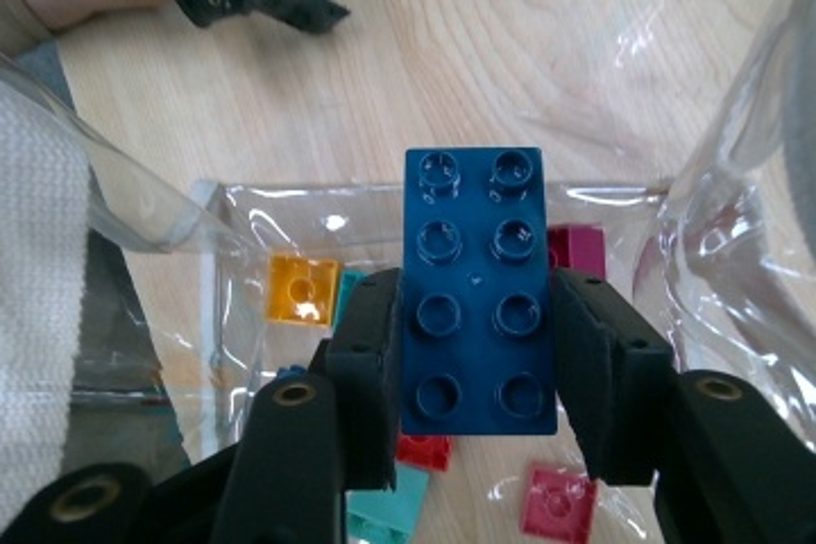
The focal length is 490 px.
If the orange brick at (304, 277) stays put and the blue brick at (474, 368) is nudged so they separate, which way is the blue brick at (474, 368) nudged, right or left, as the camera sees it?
right
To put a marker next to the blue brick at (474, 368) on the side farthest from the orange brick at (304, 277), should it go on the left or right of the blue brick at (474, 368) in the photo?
right
